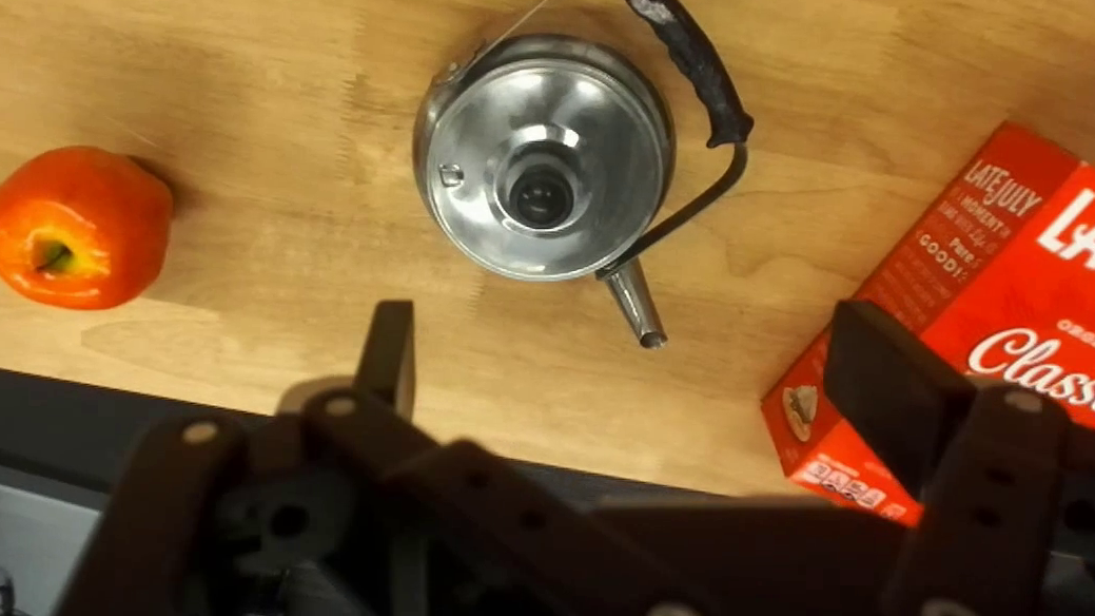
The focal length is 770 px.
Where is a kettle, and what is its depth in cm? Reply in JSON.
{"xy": [544, 127], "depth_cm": 30.0}
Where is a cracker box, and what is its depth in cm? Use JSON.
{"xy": [1017, 277], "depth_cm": 33.9}
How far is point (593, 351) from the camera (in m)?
0.44
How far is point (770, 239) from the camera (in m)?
0.40
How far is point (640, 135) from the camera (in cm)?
30.6
